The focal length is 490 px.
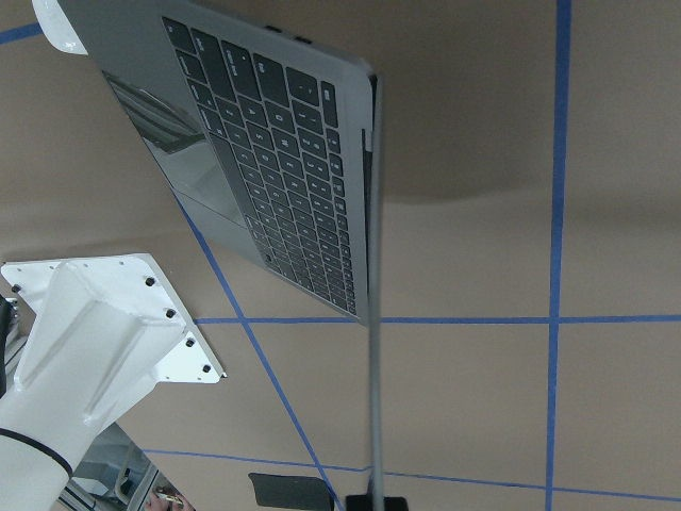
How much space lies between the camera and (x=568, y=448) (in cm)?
70.7

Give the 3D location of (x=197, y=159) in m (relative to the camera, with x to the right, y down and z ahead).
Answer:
(-0.104, -0.072, 0.361)

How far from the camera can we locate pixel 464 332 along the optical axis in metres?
0.601

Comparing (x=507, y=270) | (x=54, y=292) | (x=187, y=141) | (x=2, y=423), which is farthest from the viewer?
(x=54, y=292)

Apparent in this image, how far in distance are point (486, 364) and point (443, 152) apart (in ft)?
1.003

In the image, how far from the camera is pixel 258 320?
67.7cm

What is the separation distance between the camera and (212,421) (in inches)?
35.45

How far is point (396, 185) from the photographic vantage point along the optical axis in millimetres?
488

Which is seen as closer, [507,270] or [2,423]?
[507,270]

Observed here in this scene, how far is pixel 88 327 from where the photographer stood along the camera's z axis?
2.194 ft

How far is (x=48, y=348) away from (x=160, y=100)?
17.86 inches

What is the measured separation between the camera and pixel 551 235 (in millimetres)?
485

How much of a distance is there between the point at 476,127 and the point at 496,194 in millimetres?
72

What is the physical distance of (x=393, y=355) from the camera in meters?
0.659

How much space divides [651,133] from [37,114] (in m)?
0.596

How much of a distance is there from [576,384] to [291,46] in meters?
0.572

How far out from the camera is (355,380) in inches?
28.19

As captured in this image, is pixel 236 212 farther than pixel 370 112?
Yes

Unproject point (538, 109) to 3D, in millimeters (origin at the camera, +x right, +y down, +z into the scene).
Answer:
(165, -123, 409)

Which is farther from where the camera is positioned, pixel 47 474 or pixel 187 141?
pixel 47 474

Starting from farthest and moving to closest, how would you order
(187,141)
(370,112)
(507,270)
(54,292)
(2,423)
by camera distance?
(54,292) > (2,423) > (507,270) > (187,141) > (370,112)

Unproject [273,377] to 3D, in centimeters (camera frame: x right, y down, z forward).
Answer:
(-10.2, 18.4, 76.0)

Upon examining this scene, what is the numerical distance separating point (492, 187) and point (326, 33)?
0.204 meters
